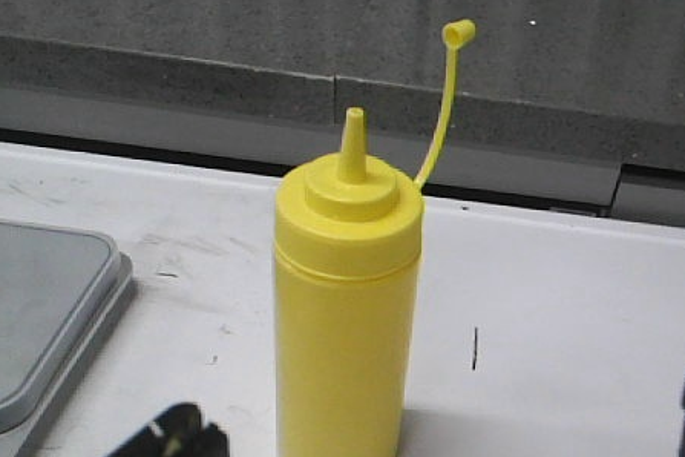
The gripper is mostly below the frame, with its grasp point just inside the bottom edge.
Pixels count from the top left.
(1) The gripper must shift which way to line up with the bottle, left or right?
Solution: left
(2) how far is the bottle in front of gripper along the direction its pointing
Solution: approx. 176 mm
(3) What's the camera's distance to the scale at <37, 293>?
Solution: approx. 425 mm
(4) Please say whether the scale at <37, 293> lies to the right of the robot's hand. Write 1 for yes and 0 for no.
Solution: 0
